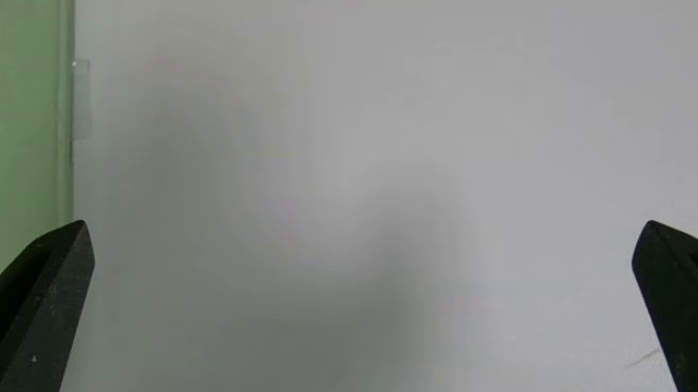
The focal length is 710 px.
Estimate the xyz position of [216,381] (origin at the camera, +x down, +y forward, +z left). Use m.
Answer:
(0.065, 0.238, 0.046)

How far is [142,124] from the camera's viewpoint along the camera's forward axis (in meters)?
0.264

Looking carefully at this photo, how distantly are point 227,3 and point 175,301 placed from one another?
115mm

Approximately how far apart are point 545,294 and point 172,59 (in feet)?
0.529

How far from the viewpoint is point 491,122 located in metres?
0.263

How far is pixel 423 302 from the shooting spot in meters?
0.245

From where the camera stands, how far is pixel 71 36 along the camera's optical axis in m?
0.272

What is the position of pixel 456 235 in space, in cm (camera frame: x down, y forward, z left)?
(1.4, 25.1, -3.7)

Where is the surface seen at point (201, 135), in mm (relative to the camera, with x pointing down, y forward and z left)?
(-22, 263, 55)

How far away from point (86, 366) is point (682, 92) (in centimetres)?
23.3

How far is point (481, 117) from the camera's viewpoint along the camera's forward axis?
0.263 meters

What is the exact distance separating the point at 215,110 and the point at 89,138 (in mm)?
48

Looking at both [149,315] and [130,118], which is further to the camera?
[130,118]

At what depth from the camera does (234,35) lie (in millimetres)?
273

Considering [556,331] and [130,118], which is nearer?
[556,331]

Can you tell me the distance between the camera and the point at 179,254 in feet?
0.821

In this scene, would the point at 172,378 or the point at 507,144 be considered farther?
the point at 507,144

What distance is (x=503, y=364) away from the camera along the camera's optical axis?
23.9 centimetres

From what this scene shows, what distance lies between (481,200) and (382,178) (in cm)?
3.6

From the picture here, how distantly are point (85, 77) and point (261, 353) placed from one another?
0.125 meters

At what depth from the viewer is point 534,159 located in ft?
0.849
